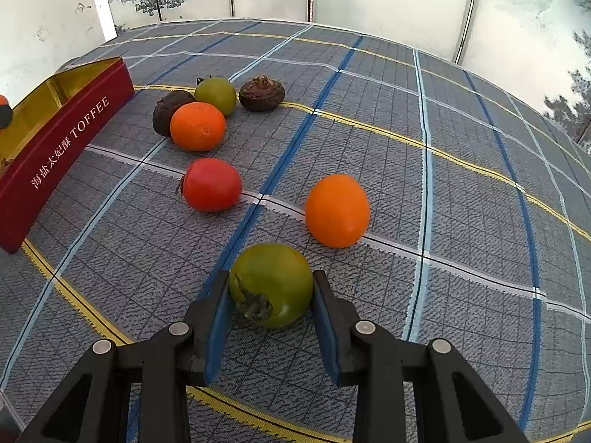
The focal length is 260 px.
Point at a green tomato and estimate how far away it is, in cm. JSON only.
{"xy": [272, 283], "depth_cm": 9.7}
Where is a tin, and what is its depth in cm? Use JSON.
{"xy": [58, 144], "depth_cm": 17.0}
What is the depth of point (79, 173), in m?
0.184
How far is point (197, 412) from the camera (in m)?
0.089
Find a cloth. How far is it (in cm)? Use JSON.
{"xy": [442, 160], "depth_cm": 18.1}
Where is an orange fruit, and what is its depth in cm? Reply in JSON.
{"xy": [337, 210], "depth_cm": 12.2}
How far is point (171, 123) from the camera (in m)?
0.171
